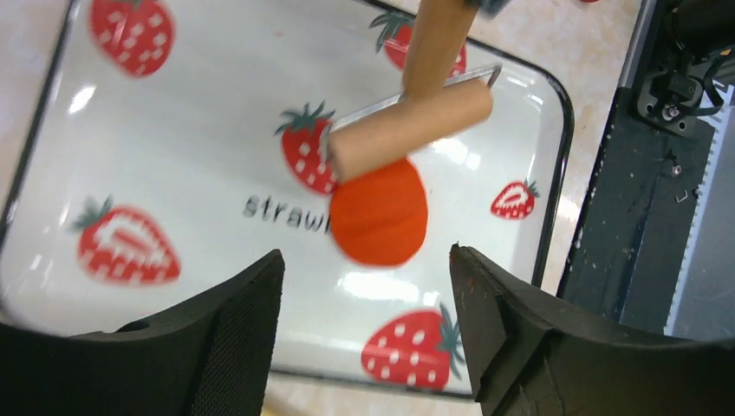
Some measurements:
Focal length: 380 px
**Sideways move to line up with the strawberry tray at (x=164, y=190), please.**
Left by 13.6 cm

**How far forward is the strawberry tray, measured from the fingertips along where the gripper points?**
About 8.3 cm

